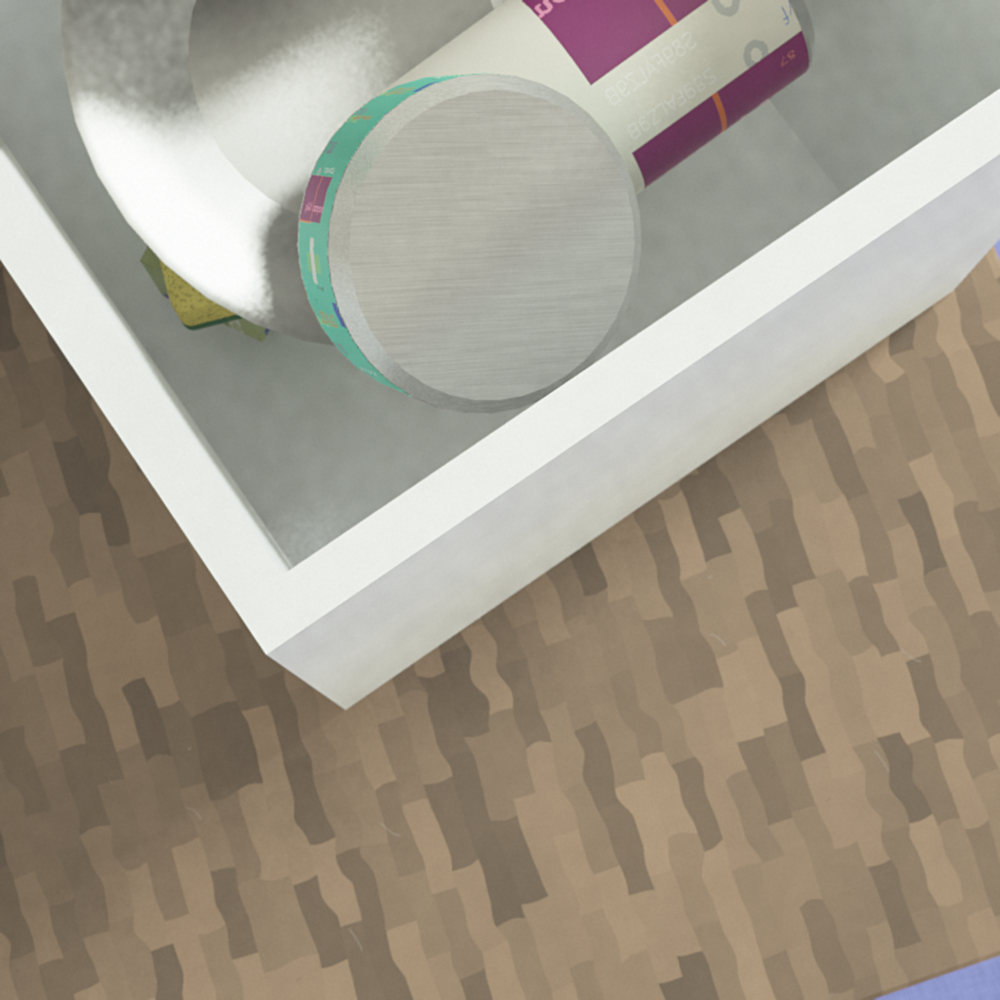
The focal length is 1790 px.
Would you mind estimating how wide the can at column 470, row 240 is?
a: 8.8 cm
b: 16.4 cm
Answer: a: 8.8 cm
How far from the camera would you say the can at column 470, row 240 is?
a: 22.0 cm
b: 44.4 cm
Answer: b: 44.4 cm
